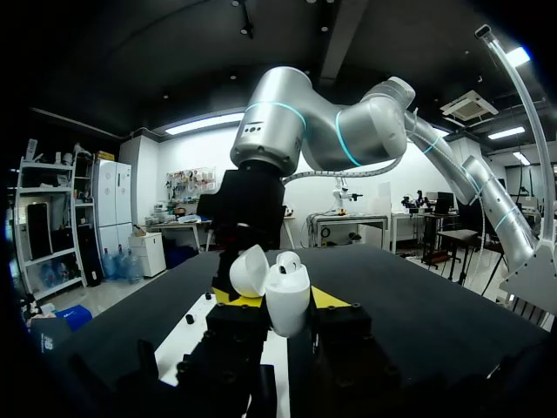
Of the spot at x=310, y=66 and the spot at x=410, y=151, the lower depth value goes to the spot at x=310, y=66.
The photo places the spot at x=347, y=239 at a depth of 3.11 m.
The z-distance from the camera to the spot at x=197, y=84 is 2.29 m.
